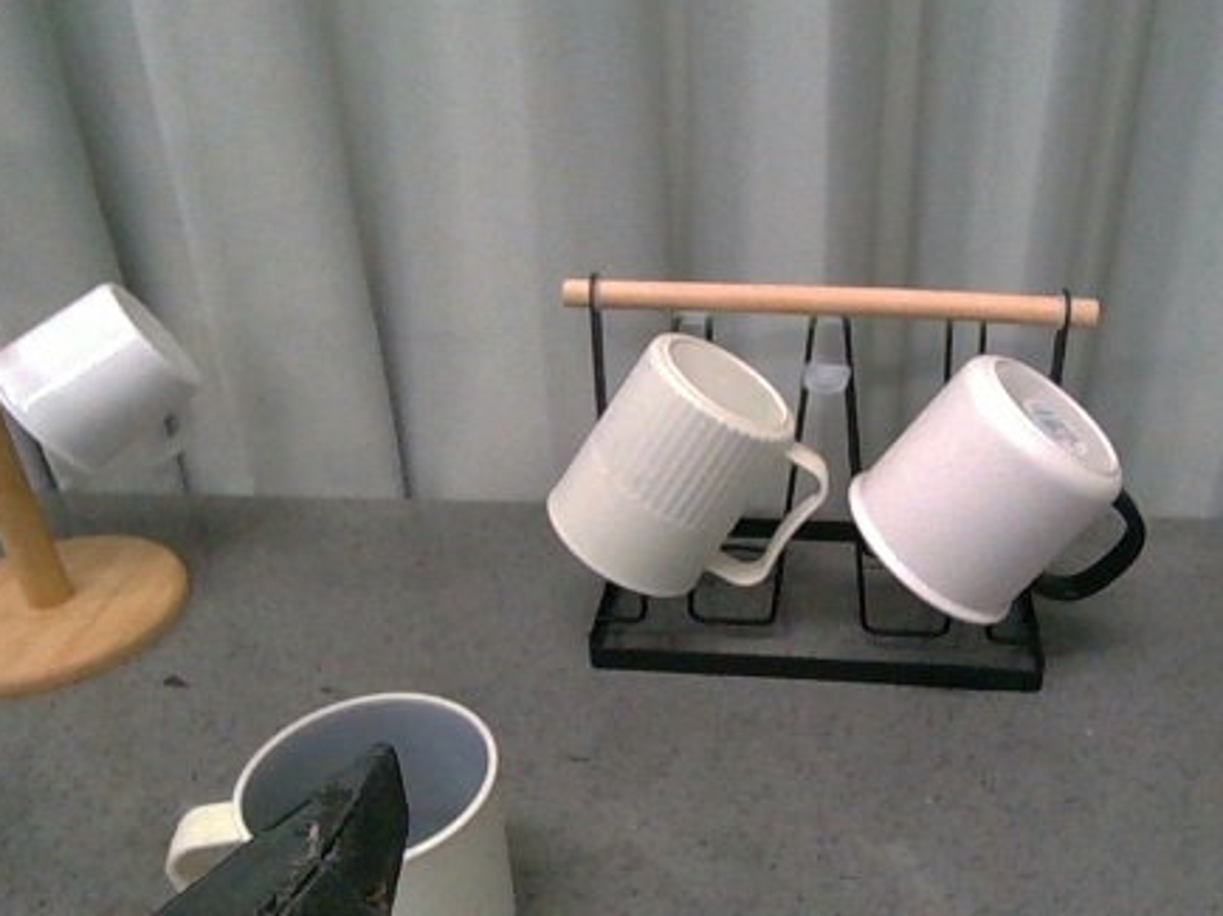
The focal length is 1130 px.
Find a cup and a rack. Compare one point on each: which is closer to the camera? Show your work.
Cup: at (697, 432), depth ≈ 47.6 cm
Rack: at (784, 629), depth ≈ 59.1 cm
Comparison: 47.6 < 59.1
Closer to the camera: cup
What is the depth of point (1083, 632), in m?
0.60
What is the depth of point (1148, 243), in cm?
64.9
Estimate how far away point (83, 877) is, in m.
0.45
